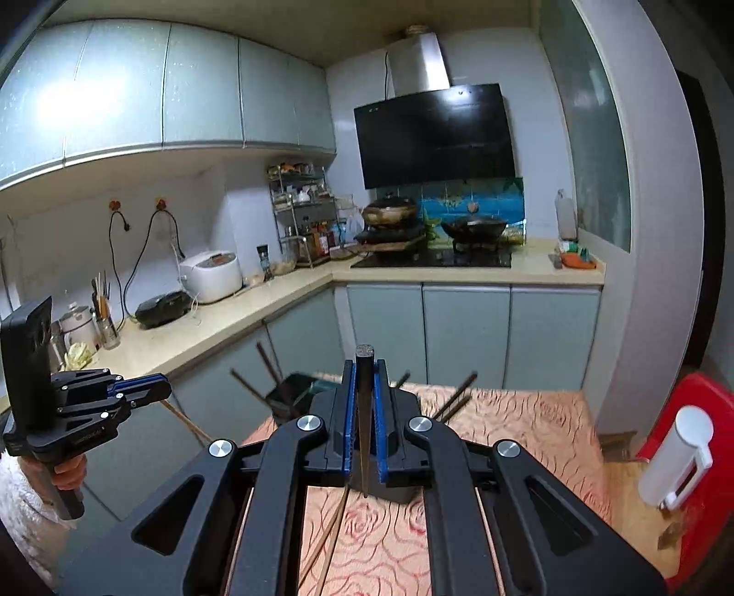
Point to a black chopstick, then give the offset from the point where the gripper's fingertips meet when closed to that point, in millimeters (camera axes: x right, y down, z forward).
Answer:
[364,412], offset (-1, 12, -13)

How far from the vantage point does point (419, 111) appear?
1.24m

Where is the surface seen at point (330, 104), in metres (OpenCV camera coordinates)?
(-0.226, -1.314, 1.552)

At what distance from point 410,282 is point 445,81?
1130 mm

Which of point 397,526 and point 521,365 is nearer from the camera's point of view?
point 397,526

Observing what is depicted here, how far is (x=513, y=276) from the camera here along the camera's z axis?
952 mm

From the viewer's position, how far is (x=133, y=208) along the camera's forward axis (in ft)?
3.18

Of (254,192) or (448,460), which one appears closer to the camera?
(448,460)

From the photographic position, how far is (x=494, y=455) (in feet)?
0.20

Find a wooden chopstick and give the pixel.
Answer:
[330, 553]

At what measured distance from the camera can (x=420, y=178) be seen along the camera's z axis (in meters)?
1.40

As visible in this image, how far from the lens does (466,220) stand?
3.597ft

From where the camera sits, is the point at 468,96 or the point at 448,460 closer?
the point at 448,460

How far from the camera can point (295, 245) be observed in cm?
151.6

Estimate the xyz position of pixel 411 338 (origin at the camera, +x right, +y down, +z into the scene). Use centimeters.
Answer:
(21.0, 16.8, 125.6)

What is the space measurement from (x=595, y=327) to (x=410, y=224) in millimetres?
994

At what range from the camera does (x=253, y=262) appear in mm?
1380

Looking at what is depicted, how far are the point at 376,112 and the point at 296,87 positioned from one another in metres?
0.50

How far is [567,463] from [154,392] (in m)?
0.55
